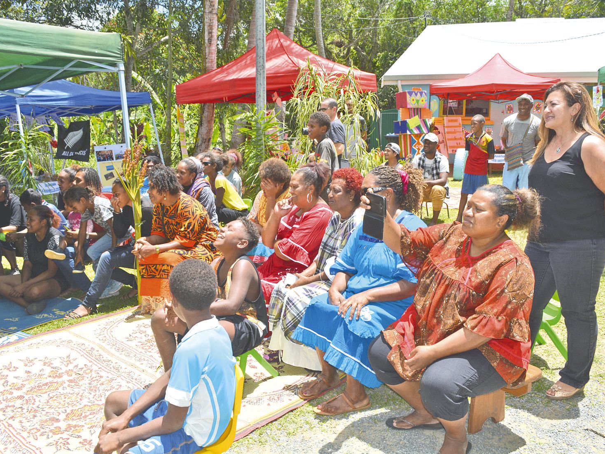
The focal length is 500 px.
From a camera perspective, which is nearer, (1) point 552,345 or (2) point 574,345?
(2) point 574,345

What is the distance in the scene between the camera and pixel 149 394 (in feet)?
7.37

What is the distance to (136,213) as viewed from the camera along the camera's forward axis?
5099 millimetres

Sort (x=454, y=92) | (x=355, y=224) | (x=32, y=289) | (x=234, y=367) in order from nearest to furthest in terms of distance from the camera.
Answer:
(x=234, y=367) → (x=355, y=224) → (x=32, y=289) → (x=454, y=92)

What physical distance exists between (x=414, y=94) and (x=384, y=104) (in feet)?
53.8

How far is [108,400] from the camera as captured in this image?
2379mm

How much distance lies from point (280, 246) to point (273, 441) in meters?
1.55

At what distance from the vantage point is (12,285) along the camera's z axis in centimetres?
541

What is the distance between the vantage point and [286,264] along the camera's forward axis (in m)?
4.06

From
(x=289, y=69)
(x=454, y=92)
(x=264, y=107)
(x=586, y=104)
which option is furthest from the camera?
(x=454, y=92)

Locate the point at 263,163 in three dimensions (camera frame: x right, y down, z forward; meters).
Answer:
(-0.35, -0.57, 4.55)

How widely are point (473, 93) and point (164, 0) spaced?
11.6 metres

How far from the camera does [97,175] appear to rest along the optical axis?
19.4ft

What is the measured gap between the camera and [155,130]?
40.9 ft

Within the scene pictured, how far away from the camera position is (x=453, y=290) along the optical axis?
247 centimetres

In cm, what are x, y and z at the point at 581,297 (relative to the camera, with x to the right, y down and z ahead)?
(164, 41, 292)

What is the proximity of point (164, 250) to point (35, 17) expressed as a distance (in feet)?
58.3

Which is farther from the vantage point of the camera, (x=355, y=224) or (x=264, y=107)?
(x=264, y=107)

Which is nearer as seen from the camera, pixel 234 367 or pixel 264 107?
pixel 234 367

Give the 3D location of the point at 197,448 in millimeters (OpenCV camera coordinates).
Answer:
(-433, 909, 2076)

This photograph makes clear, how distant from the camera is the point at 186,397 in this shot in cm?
196

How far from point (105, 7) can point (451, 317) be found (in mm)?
19868

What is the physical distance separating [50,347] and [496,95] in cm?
1406
